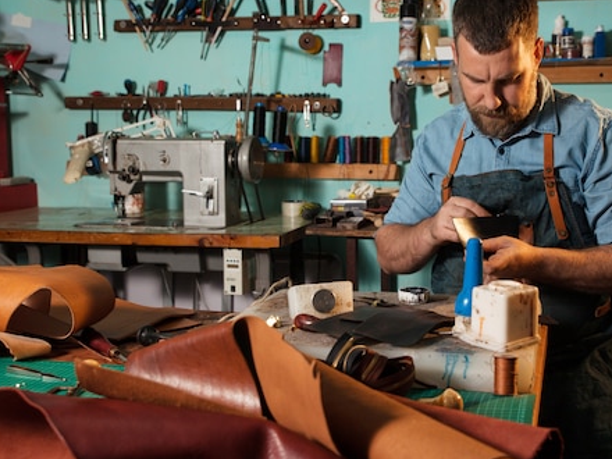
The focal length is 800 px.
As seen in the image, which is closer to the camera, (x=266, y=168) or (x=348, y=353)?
(x=348, y=353)

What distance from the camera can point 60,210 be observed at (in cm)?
465

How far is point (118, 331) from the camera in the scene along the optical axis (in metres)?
1.98

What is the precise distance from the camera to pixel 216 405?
1140 mm

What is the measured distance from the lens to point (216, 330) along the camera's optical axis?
1.24 meters

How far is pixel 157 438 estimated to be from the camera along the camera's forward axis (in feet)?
3.42

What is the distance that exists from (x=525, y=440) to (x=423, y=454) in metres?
0.15

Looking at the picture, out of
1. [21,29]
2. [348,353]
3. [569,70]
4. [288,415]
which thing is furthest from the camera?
[21,29]

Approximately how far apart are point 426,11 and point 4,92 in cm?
247

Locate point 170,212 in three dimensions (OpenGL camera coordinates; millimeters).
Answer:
(-746, 96, -4451)

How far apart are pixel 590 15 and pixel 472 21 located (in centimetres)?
220

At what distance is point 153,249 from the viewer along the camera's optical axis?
12.1 ft

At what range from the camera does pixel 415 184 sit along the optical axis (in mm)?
2517

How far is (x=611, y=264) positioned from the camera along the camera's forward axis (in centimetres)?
211

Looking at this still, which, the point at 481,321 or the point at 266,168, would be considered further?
the point at 266,168

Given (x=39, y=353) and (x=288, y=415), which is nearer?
(x=288, y=415)

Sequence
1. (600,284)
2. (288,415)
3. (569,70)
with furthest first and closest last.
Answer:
(569,70) → (600,284) → (288,415)

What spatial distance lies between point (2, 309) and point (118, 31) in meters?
3.24

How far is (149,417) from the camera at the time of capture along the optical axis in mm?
1059

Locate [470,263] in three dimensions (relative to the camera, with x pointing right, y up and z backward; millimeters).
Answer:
(350, -72, -1686)

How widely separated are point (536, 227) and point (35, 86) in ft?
10.7

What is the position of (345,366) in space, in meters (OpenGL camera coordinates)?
(0.07, -0.23, -1.36)

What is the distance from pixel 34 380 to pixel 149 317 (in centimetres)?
51
